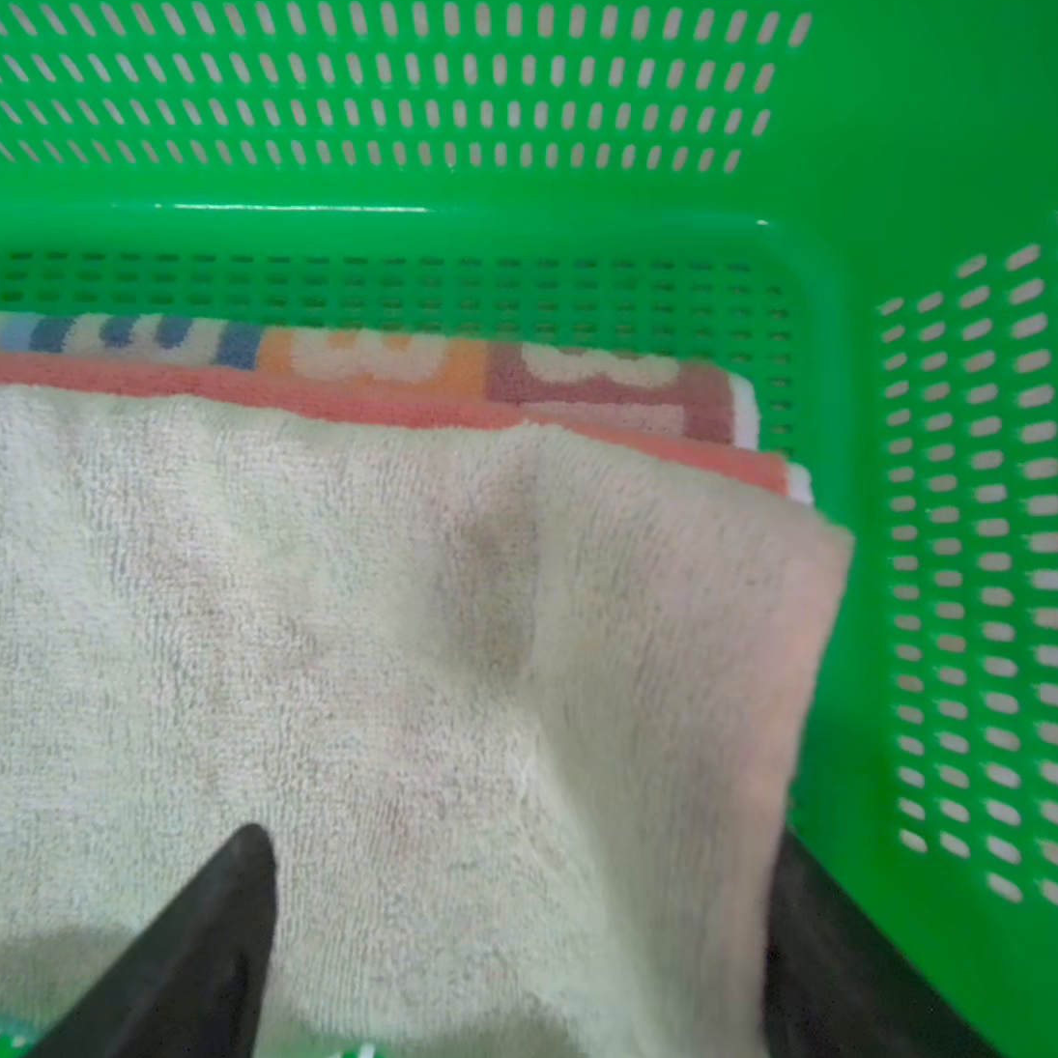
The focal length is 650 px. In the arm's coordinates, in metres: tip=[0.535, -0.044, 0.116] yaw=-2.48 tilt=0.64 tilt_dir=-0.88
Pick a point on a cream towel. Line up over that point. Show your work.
Cream towel: pixel (83, 612)
Going straight down, the gripper lands at: (499, 793)
Gap right in the image ≈ -0.088 m
Gap up in the image ≈ 0.033 m
Image right, in the arm's axes = (cos(yaw), sin(yaw)) = (cos(-2.48), sin(-2.48)) = (-0.789, -0.614)
Image up, in the arm's axes = (-sin(yaw), cos(yaw)) = (0.614, -0.789)
Move = gap right × image right + gap up × image up = -0.088 × (-0.789, -0.614) + 0.033 × (0.614, -0.789) = (0.090, 0.028) m
Goal = tip + move = (0.535, -0.044) + (0.090, 0.028) = (0.625, -0.016) m
Distance to move = √(0.090² + 0.028²) = 0.094 m
Lined up before the move (within 0.02 m)? 0.094 ≥ 0.02, so no
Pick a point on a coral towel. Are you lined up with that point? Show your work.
Coral towel: pixel (83, 375)
Going straight down, the gripper lands at: (499, 793)
Gap right in the image ≈ -0.101 m
Gap up in the image ≈ 0.086 m
Image right, in the arm's axes = (cos(yaw), sin(yaw)) = (cos(-2.48), sin(-2.48)) = (-0.789, -0.614)
Image up, in the arm's axes = (-sin(yaw), cos(yaw)) = (0.614, -0.789)
Move = gap right × image right + gap up × image up = -0.101 × (-0.789, -0.614) + 0.086 × (0.614, -0.789) = (0.132, -0.006) m
Goal = tip + move = (0.535, -0.044) + (0.132, -0.006) = (0.667, -0.050) m
Distance to move = √(0.132² + (-0.006)²) = 0.132 m
Lined up (within 0.02 m)? 0.132 ≥ 0.02, so no
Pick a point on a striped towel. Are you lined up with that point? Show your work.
Striped towel: pixel (363, 351)
Going straight down, the gripper lands at: (499, 793)
Gap right in the image ≈ -0.036 m
Gap up in the image ≈ 0.097 m
Image right, in the arm's axes = (cos(yaw), sin(yaw)) = (cos(-2.48), sin(-2.48)) = (-0.789, -0.614)
Image up, in the arm's axes = (-sin(yaw), cos(yaw)) = (0.614, -0.789)
Move = gap right × image right + gap up × image up = -0.036 × (-0.789, -0.614) + 0.097 × (0.614, -0.789) = (0.088, -0.054) m
Goal = tip + move = (0.535, -0.044) + (0.088, -0.054) = (0.623, -0.098) m
Distance to move = √(0.088² + (-0.054)²) = 0.103 m
Lined up (within 0.02 m)? 0.103 ≥ 0.02, so no
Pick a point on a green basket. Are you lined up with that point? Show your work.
Green basket: pixel (986, 159)
Going straight down, the gripper lands at: (499, 793)
Gap right in the image ≈ 0.108 m
Gap up in the image ≈ 0.125 m
Image right, in the arm's axes = (cos(yaw), sin(yaw)) = (cos(-2.48), sin(-2.48)) = (-0.789, -0.614)
Image up, in the arm's axes = (-sin(yaw), cos(yaw)) = (0.614, -0.789)
Move = gap right × image right + gap up × image up = 0.108 × (-0.789, -0.614) + 0.125 × (0.614, -0.789) = (-0.008, -0.165) m
Goal = tip + move = (0.535, -0.044) + (-0.008, -0.165) = (0.527, -0.209) m
Distance to move = √((-0.008)² + (-0.165)²) = 0.165 m
Lined up (within 0.02 m)? 0.165 ≥ 0.02, so no
